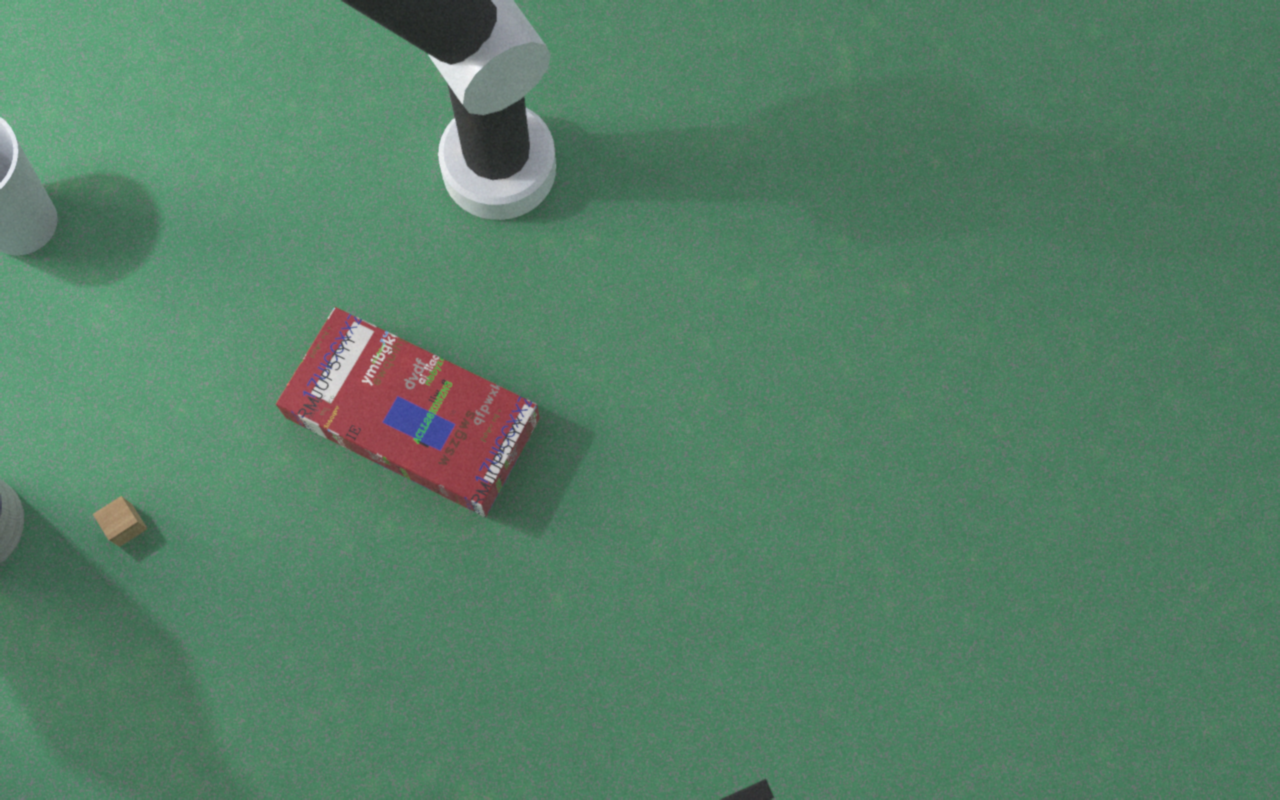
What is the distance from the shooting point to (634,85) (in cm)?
116.4

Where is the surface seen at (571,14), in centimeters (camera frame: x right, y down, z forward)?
(-5.7, -31.9, 118.3)

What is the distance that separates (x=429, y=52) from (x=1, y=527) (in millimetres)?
455

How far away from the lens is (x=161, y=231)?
3.663ft

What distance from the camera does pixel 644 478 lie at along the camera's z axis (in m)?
1.062

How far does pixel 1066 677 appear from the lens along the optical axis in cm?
102.2

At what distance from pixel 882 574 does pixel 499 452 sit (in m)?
0.292

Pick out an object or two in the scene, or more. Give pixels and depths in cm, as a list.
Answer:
- box [409,411]: 103.7 cm

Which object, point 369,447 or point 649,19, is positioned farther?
point 649,19

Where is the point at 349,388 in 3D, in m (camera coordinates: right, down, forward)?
(-0.212, -0.008, 1.042)

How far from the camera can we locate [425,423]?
1035mm

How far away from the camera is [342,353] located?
1.050 meters

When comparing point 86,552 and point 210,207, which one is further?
point 210,207

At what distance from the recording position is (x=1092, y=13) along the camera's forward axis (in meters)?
1.193

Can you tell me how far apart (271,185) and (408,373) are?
21.1 cm

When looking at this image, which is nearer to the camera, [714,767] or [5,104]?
[714,767]

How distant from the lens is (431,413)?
103.7 cm

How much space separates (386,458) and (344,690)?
166 mm
